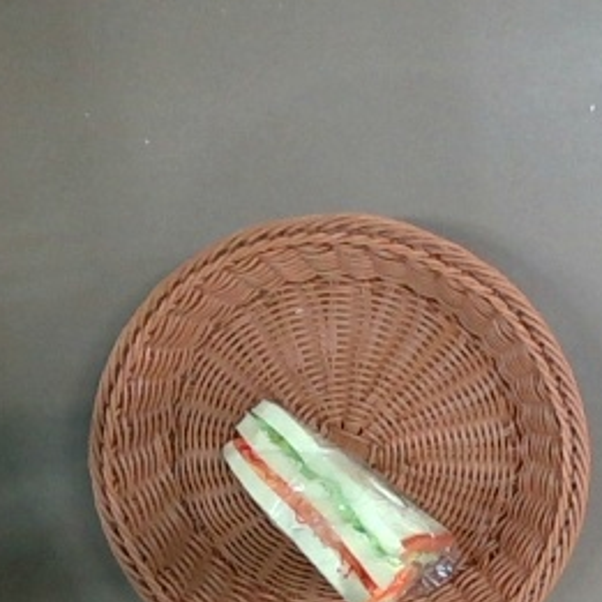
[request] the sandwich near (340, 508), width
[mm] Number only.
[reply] 58
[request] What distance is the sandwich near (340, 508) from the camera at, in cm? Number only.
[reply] 49.0
